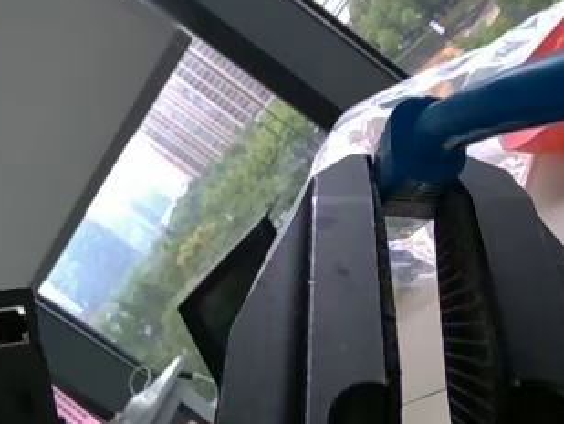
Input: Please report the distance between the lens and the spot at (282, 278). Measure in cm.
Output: Looks like 7.5 cm.
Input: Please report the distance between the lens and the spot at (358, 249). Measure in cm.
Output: Looks like 7.6 cm.
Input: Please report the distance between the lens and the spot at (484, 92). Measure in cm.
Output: Looks like 6.7 cm.
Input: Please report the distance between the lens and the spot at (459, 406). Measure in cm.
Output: Looks like 7.4 cm.
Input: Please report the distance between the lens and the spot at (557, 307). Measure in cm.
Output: Looks like 6.7 cm.
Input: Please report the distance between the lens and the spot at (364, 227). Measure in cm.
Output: Looks like 7.9 cm.
